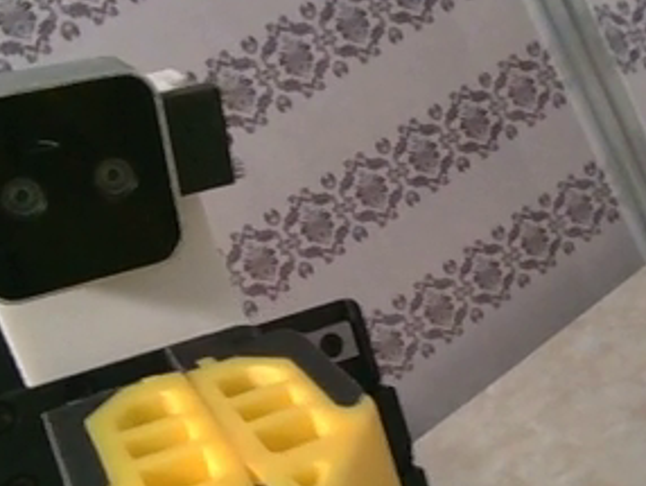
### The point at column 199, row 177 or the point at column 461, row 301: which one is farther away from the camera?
The point at column 461, row 301.

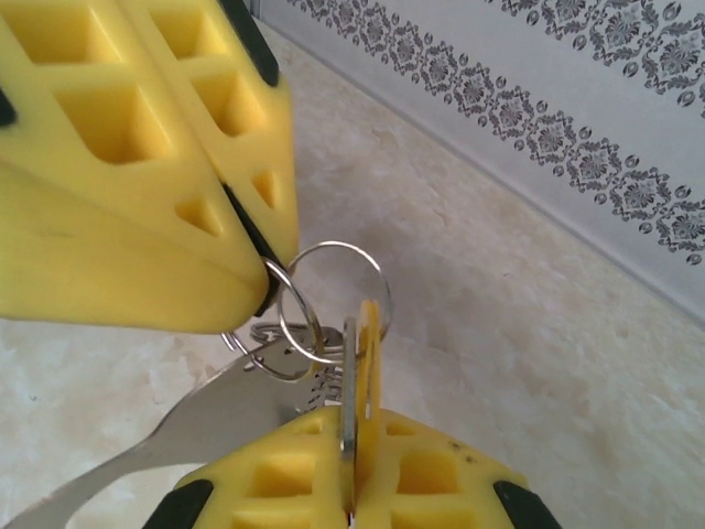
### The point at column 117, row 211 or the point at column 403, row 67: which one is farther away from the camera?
The point at column 403, row 67.

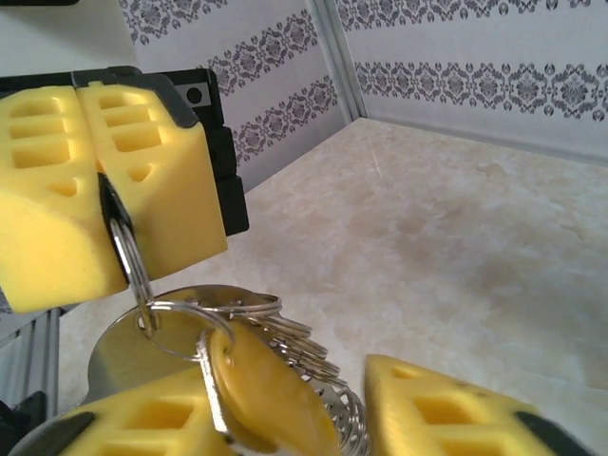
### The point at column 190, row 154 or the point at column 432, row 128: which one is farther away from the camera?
The point at column 432, row 128.

